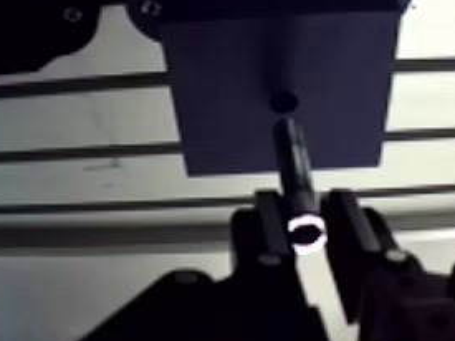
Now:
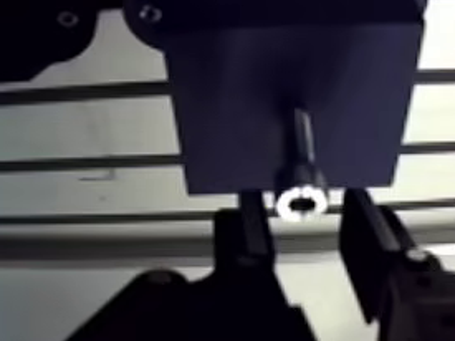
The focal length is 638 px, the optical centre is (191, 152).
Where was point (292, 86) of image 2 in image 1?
[280, 74]
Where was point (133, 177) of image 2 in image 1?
[136, 165]
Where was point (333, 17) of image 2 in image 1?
[313, 7]
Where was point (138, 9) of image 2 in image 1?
[139, 4]
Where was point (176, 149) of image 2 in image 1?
[176, 137]
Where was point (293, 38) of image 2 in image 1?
[277, 27]
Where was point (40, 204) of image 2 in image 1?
[49, 193]
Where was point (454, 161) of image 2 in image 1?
[444, 147]
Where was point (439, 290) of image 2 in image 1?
on the gripper
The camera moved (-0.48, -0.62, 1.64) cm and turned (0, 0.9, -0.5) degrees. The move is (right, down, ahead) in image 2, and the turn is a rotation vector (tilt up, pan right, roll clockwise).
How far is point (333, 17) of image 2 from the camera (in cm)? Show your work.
In image 1: (313, 7)
Lens distortion: too large to triangulate
Depth by eye ≈ 17.1 cm
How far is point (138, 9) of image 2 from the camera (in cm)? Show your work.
In image 1: (139, 4)
Lens distortion: small
Without the rotation = (139, 4) rotated by (0, -0.9, 0.5) degrees = (130, 3)
Parallax in x = 130 - 138 = -8 px, too small to triangulate
Depth by eye ≈ 24.0 cm
